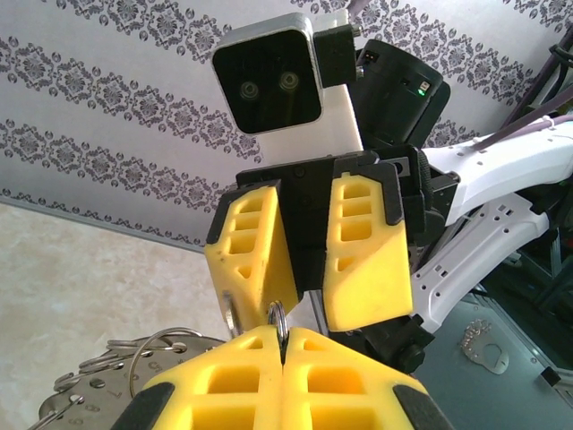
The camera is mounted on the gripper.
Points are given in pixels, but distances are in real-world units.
> How much is the distance from the spot at (423,56) to the spot at (150,80)? No need to be exact.
roughly 19 inches
> What's the distance to the spot at (28,310) from the camera position? No need to be exact.
roughly 17 inches
> Is the camera closer to the spot at (102,293) than to the spot at (453,107)? Yes or no?
yes
> For this image, determine the depth of the spot at (423,56). No need to be exact.
roughly 24 inches
> Depth-wise, the spot at (150,80) or the spot at (555,175): which comes first?
the spot at (555,175)
> Estimate the camera's range to the spot at (17,230). No need to be exact.
roughly 21 inches
> Measure the straight-line distance from the spot at (555,175) to the spot at (453,107). No need to be exact.
roughly 14 inches
